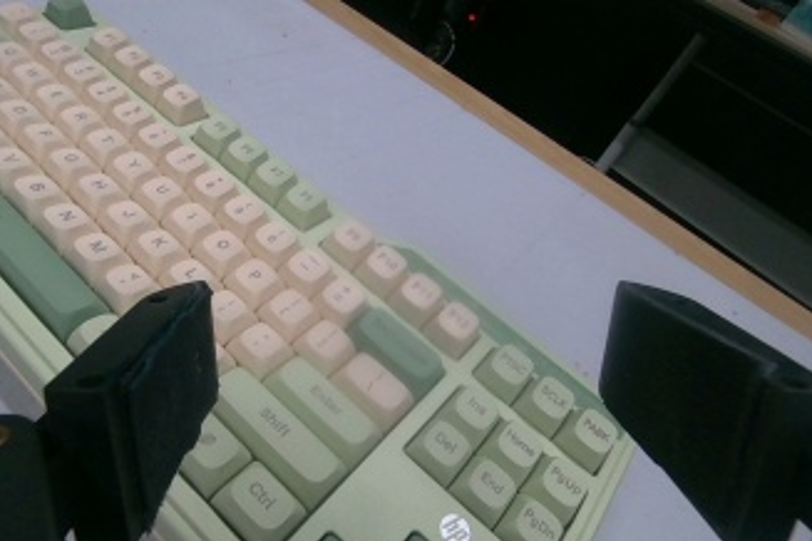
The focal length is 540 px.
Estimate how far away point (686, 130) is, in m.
1.456
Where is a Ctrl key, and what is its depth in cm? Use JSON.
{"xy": [264, 512], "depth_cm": 15.1}
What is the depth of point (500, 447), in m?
0.185
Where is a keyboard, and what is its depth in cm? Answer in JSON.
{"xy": [406, 465], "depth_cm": 18.0}
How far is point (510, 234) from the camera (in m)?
0.343
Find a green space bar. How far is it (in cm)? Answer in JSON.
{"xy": [50, 289], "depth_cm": 17.7}
